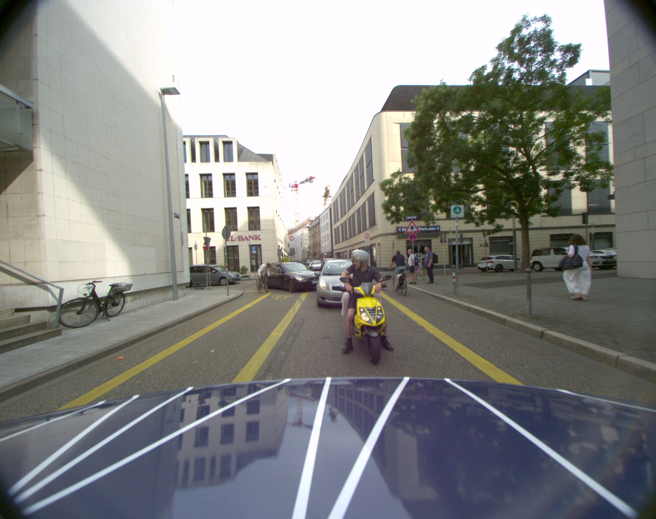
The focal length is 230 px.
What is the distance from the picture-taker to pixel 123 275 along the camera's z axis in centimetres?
727

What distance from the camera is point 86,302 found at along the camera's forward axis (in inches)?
231

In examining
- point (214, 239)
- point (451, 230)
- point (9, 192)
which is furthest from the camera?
point (451, 230)

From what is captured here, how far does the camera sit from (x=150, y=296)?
857 cm

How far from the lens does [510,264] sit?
19.1 meters

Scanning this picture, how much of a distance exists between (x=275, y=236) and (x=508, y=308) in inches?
858

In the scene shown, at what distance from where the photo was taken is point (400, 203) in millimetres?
15937

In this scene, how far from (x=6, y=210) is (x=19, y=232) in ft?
1.70

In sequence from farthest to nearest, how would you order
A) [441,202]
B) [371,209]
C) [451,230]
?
[371,209] > [451,230] > [441,202]

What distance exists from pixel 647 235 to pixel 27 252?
17.9 metres

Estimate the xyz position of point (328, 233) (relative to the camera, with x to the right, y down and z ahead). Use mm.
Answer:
(-378, -8698, 70122)

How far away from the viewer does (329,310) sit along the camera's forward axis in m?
7.31

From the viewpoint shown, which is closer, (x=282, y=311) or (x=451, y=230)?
(x=282, y=311)

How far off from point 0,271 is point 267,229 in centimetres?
2022

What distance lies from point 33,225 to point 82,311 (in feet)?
7.00

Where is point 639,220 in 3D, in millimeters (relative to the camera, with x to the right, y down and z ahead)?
(10991, -1454, 8171)

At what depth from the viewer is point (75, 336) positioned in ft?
17.8

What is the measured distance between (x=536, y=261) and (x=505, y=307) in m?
14.3

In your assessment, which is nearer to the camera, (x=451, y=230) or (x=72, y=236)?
(x=72, y=236)

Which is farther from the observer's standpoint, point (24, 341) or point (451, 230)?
point (451, 230)

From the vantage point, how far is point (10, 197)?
502cm

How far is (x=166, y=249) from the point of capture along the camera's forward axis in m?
9.49

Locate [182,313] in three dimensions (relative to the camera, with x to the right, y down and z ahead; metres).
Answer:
(-4.94, 1.73, 7.74)
